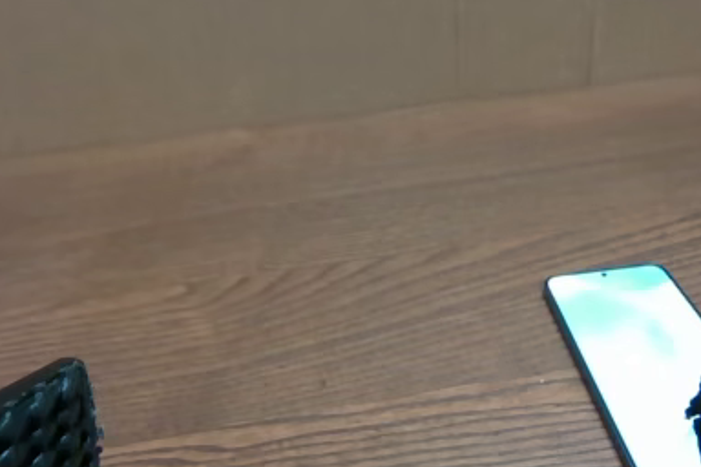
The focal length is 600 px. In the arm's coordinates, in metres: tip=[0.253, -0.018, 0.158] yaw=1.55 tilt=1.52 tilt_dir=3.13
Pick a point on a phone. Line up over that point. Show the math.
Phone: pixel (639, 334)
Spot straight below the gripper: below the picture
Offset right in the picture: about 0.127 m
Offset up in the picture: about 0.170 m
Picture right, in the arm's axes = (cos(yaw), sin(yaw)) = (cos(1.55), sin(1.55)) = (0.021, 1.000)
Picture up, in the arm's axes = (-sin(yaw), cos(yaw)) = (-1.000, 0.021)
Move = offset right * picture right + offset up * picture up = 0.127 * (0.021, 1.000) + 0.170 * (-1.000, 0.021) = (-0.167, 0.131) m
Goal = tip + move = (0.253, -0.018) + (-0.167, 0.131) = (0.086, 0.113) m
Distance to move = sqrt((-0.167)^2 + 0.131^2) = 0.212 m
Lined up before the move (within 0.02 m)? 0.212 >= 0.02, so no
